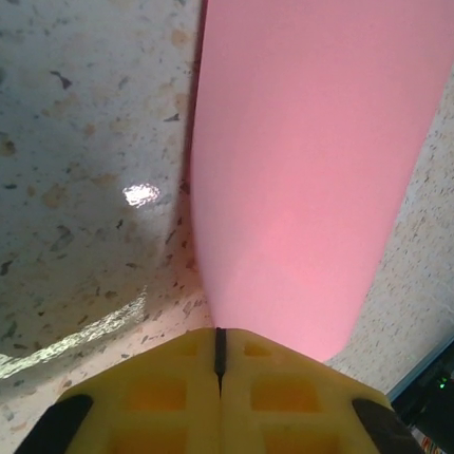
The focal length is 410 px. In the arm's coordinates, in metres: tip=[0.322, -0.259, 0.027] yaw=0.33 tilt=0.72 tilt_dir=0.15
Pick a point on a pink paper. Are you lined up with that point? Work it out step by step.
Pink paper: pixel (332, 42)
Where the gripper would land if lowered straight down: (179, 308)
Error right in the image ≈ 0.046 m
Error up in the image ≈ 0.057 m
Image right, in the arm's axes = (cos(yaw), sin(yaw)) = (cos(0.33), sin(0.33)) = (0.946, 0.324)
Image up, in the arm's axes = (-sin(yaw), cos(yaw)) = (-0.324, 0.946)
Move = error right · image right + error up · image up = 0.046 · (0.946, 0.324) + 0.057 · (-0.324, 0.946) = (0.025, 0.069) m
Target = tip + move = (0.322, -0.259) + (0.025, 0.069) = (0.347, -0.190) m
Distance to move = √(0.025² + 0.069²) = 0.073 m
Lined up (within 0.02 m)? 0.073 ≥ 0.02, so no
